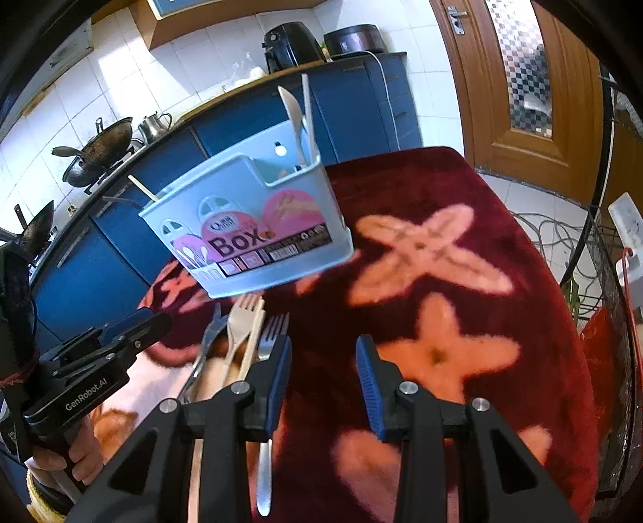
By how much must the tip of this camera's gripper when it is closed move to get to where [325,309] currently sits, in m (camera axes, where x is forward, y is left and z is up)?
(0.079, -0.001, 0.011)

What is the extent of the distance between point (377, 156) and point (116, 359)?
46.6cm

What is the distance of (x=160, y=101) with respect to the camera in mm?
726

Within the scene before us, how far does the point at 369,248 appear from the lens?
248 millimetres

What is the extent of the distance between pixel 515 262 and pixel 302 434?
21.9cm

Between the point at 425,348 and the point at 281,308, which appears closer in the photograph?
the point at 425,348

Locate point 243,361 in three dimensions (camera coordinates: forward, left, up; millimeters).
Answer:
(192, 66, -69)

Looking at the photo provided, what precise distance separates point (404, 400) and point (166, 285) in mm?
413

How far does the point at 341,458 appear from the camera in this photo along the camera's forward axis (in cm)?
12.2

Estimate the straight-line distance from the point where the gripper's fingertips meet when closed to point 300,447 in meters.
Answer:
0.075

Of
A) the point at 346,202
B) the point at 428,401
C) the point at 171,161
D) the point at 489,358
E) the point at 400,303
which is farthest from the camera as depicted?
the point at 171,161

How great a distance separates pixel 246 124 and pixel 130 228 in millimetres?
471

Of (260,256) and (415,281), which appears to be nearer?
(415,281)

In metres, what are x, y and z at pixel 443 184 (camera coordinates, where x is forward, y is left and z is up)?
(0.283, -0.162, 0.126)

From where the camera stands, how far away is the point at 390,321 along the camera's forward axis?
0.583 ft

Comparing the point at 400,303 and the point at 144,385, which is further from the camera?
the point at 144,385

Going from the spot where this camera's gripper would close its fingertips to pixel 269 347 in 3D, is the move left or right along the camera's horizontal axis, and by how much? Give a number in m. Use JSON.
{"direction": "left", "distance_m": 0.043}

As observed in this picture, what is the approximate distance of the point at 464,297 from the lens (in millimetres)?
167

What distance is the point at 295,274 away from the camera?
0.257 meters

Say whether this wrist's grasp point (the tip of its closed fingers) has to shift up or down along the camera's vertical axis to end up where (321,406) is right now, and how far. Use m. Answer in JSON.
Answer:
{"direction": "down", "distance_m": 0.049}

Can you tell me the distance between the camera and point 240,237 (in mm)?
219

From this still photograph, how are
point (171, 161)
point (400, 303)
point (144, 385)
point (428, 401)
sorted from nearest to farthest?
1. point (428, 401)
2. point (400, 303)
3. point (144, 385)
4. point (171, 161)

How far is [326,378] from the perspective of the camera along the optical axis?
0.164 m

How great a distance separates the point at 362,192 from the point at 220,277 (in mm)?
222

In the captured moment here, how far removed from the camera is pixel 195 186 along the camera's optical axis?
0.179 meters

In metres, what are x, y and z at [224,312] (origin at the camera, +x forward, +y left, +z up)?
(0.251, 0.106, -0.036)

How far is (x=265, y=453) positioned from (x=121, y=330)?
0.149 meters
